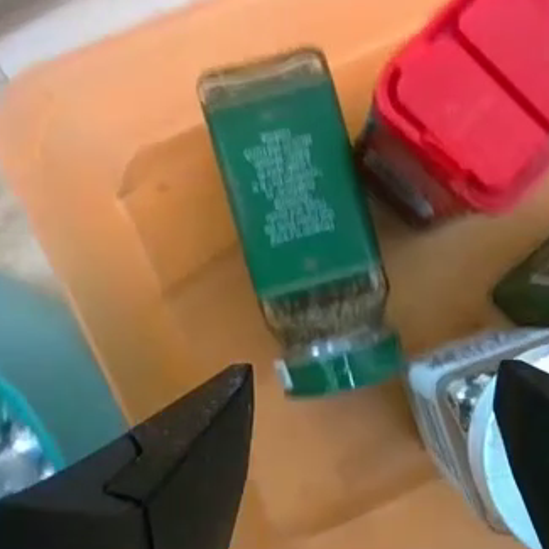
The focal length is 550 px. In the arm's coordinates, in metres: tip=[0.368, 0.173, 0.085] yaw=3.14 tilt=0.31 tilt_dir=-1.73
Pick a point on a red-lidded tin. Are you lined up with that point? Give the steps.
Red-lidded tin: at (505, 75)
Where the gripper would land: (355, 346)
Gap right in the picture ≈ 0.031 m
Gap up in the picture ≈ 0.067 m
Picture right, in the arm's axes = (cos(yaw), sin(yaw)) = (cos(3.14), sin(3.14)) = (-1.000, 0.002)
Picture up, in the arm's axes = (-sin(yaw), cos(yaw)) = (-0.002, -1.000)
Move = gap right · picture right + gap up · picture up = 0.031 · (-1.000, 0.002) + 0.067 · (-0.002, -1.000) = (-0.031, -0.067) m
Target = tip + move = (0.368, 0.173) + (-0.031, -0.067) = (0.337, 0.106) m
Length of the move = √((-0.031)² + (-0.067)²) = 0.074 m
Lined up (within 0.02 m)? 0.074 ≥ 0.02, so no
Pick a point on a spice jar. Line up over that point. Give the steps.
Spice jar: at (269, 100)
Where the gripper would land: (355, 346)
Gap right in the picture ≈ -0.024 m
Gap up in the picture ≈ 0.072 m
Picture right, in the arm's axes = (cos(yaw), sin(yaw)) = (cos(3.14), sin(3.14)) = (-1.000, 0.002)
Picture up, in the arm's axes = (-sin(yaw), cos(yaw)) = (-0.002, -1.000)
Move = gap right · picture right + gap up · picture up = -0.024 · (-1.000, 0.002) + 0.072 · (-0.002, -1.000) = (0.024, -0.072) m
Target = tip + move = (0.368, 0.173) + (0.024, -0.072) = (0.392, 0.101) m
Length of the move = √(0.024² + (-0.072)²) = 0.076 m
Lined up before the move (within 0.02 m)? 0.076 ≥ 0.02, so no
